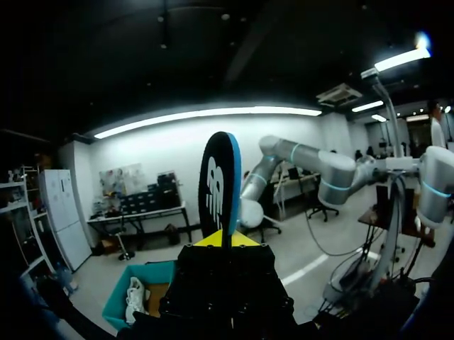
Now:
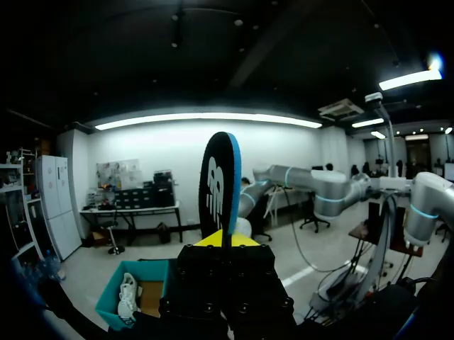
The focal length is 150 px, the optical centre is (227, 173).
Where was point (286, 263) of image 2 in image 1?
[297, 254]
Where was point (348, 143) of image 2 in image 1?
[350, 128]
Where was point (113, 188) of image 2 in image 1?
[118, 194]
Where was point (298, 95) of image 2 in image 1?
[295, 84]
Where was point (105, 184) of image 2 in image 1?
[110, 191]
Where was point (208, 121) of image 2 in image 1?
[207, 118]
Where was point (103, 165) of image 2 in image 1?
[106, 173]
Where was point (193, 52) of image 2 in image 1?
[184, 51]
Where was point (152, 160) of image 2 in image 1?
[155, 163]
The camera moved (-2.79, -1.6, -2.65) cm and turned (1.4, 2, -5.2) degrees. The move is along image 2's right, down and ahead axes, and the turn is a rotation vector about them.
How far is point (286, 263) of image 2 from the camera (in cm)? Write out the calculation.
In image 1: (297, 254)
Lens distortion: too large to triangulate
Estimated depth: about 170.6 cm
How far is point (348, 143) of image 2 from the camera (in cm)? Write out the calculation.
In image 1: (350, 128)
Lens distortion: too large to triangulate
Estimated depth: about 477.3 cm
